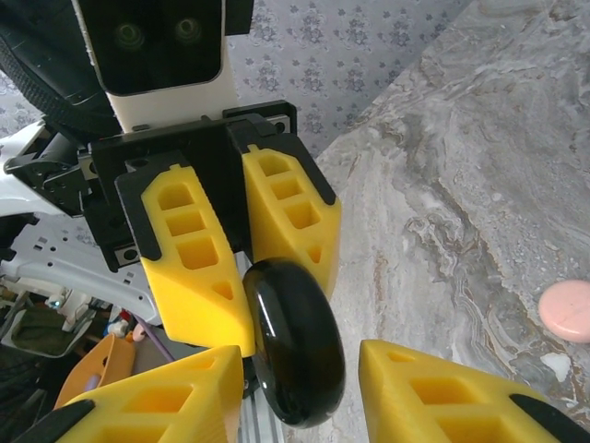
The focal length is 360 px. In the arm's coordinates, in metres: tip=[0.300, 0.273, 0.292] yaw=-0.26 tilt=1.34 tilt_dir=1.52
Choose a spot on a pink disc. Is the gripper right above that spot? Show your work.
Pink disc: at (564, 305)
Where the gripper would land: (300, 358)
Error right in the image ~ 0.058 m
Error up in the image ~ 0.113 m
Image right, in the arm's axes = (cos(yaw), sin(yaw)) = (cos(-0.26), sin(-0.26)) = (0.966, -0.257)
Image up, in the arm's axes = (-sin(yaw), cos(yaw)) = (0.257, 0.966)
Move = error right * image right + error up * image up = 0.058 * (0.966, -0.257) + 0.113 * (0.257, 0.966) = (0.085, 0.094) m
Target = tip + move = (0.300, 0.273) + (0.085, 0.094) = (0.385, 0.367) m
Length of the move = sqrt(0.085**2 + 0.094**2) = 0.127 m
Lined up (within 0.02 m)? 0.127 >= 0.02, so no
